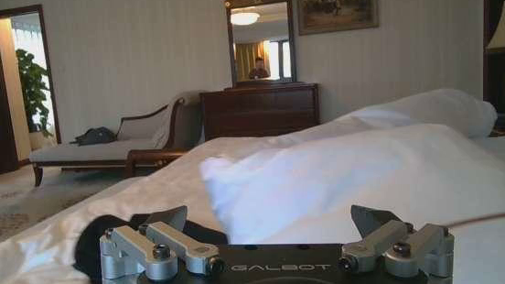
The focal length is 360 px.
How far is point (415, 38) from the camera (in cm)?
334.5
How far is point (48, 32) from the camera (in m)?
4.172
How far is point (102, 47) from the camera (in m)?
4.052
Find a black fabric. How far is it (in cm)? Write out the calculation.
Position in the image: (99, 135)
Opposite edges: (75, 138), (115, 133)
Size in pixels = √((115 - 75)² + (138 - 133)²) = 40 px
Real size ≈ 43.6 cm
Distance from the camera = focal length · real size / size in pixels = 360 · 43.6 / 40 = 392.4 cm
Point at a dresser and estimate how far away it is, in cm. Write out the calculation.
Position in the image: (272, 109)
Opposite edges: (203, 114), (318, 106)
Size in pixels = √((318 - 203)² + (114 - 106)²) = 115 px
Real size ≈ 107.9 cm
Distance from the camera = focal length · real size / size in pixels = 360 · 107.9 / 115 = 337.8 cm
